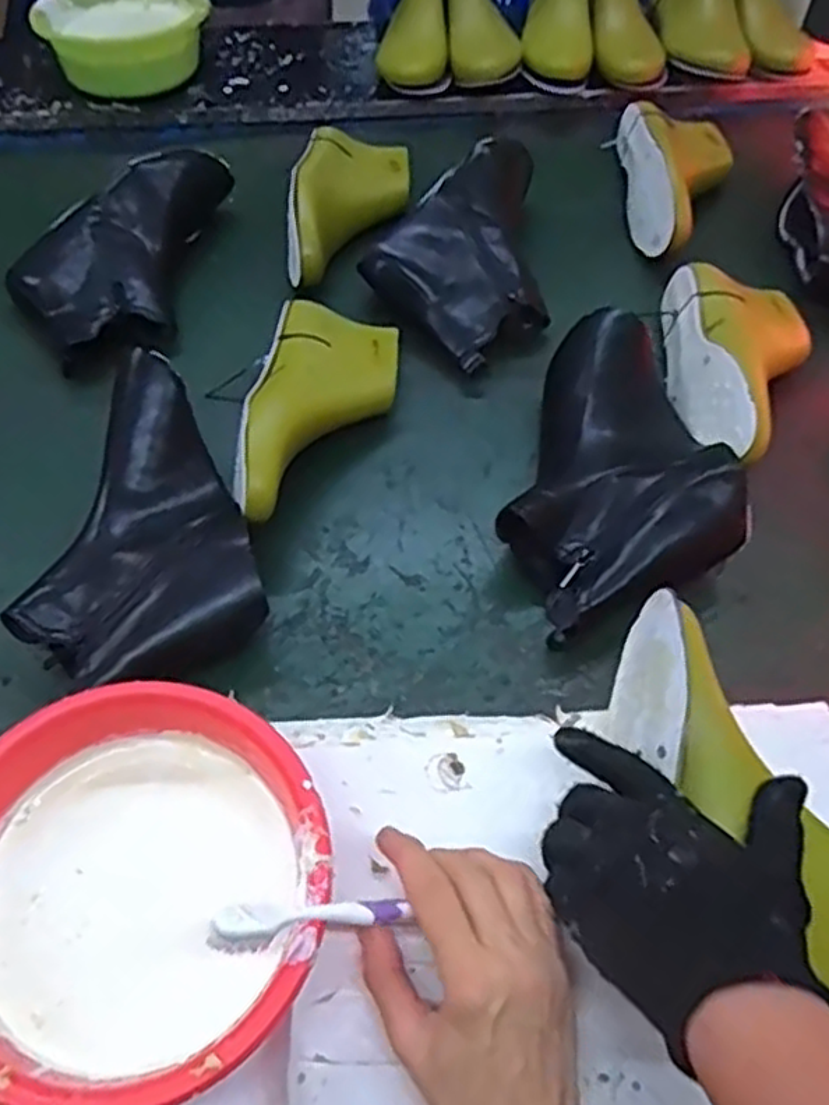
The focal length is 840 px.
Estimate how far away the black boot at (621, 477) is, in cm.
63.4
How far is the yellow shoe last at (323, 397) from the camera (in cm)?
66.0
